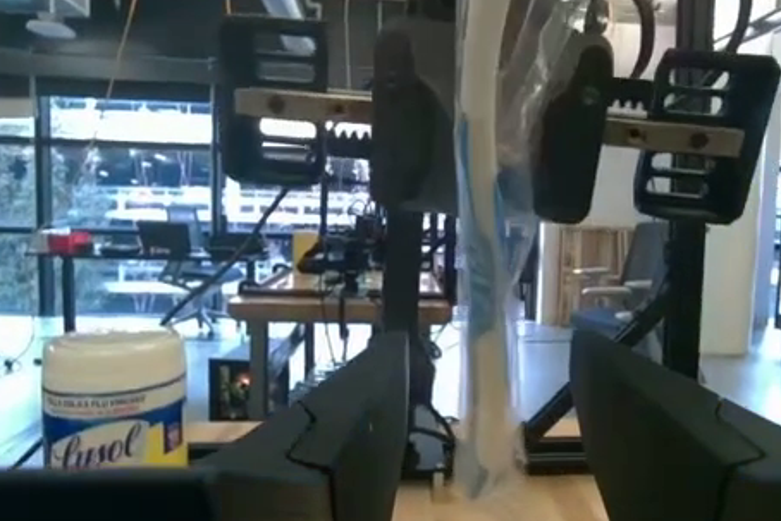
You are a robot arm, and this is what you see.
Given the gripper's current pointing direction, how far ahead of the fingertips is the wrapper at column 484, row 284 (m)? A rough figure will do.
0.01 meters forward.

